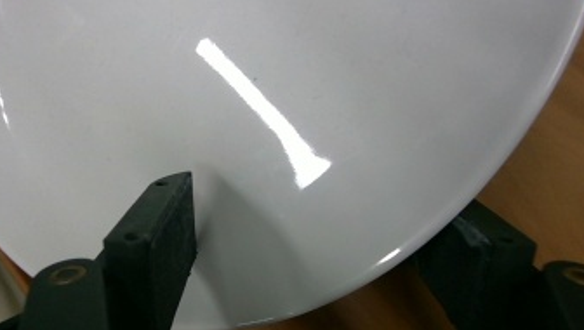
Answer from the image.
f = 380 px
What's the straight distance from the spot at pixel (14, 40) over to the plate at (249, 75)? (Unit: cm)
=> 9.0 centimeters
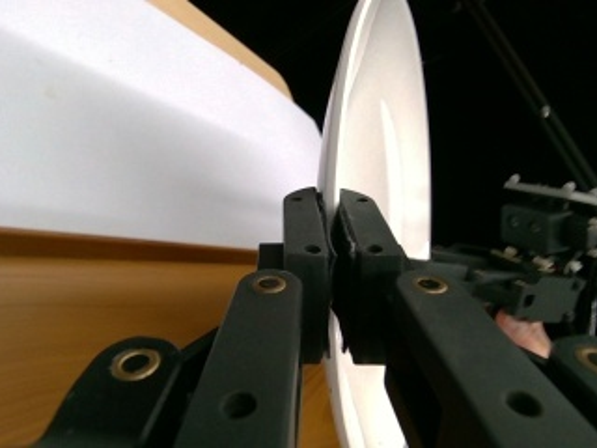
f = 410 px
What's the straight distance from the spot at pixel (97, 86) over to the spot at pixel (392, 320)? (Unit: cm)
=> 23.6 centimeters
